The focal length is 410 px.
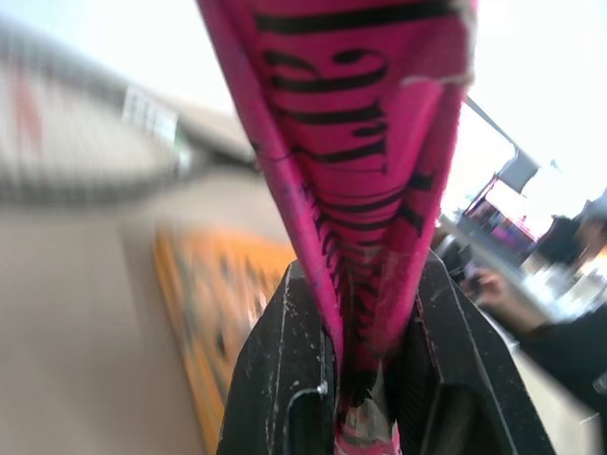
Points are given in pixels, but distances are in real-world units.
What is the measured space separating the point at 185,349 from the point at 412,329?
21.0cm

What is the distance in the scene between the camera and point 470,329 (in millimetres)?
62

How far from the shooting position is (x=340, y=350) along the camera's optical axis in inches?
2.49

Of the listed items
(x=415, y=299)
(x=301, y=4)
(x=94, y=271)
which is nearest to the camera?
(x=301, y=4)

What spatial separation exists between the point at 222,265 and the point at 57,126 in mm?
185

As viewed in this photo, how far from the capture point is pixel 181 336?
254 mm

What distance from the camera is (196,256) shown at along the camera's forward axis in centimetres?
29.5

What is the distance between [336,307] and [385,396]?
2.0 centimetres

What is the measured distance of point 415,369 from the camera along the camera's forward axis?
0.061 metres

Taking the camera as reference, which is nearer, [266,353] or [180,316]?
[266,353]

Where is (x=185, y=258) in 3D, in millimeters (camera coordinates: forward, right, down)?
(292, -83, 22)

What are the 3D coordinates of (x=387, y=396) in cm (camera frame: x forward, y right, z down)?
(6.8, 1.4, 2.8)

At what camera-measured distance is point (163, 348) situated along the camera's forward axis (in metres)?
0.244

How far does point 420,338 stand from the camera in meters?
0.061

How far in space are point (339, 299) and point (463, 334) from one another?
0.063ft

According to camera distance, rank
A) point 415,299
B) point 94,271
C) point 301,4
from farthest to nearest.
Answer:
point 94,271 → point 415,299 → point 301,4

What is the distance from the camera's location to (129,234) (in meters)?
0.303

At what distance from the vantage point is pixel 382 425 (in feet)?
0.230

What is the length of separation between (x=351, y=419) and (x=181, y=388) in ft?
0.608

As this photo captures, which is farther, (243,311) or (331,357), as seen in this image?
(243,311)

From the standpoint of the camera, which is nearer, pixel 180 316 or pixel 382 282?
pixel 382 282

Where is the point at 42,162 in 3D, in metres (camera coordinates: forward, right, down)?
(0.297, -0.186, -0.047)
